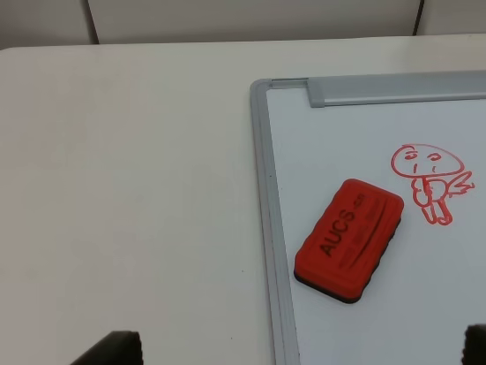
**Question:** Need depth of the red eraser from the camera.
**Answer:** Roughly 0.430 meters from the viewpoint.

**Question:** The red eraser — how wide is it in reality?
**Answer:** I'd put it at 0.058 meters.

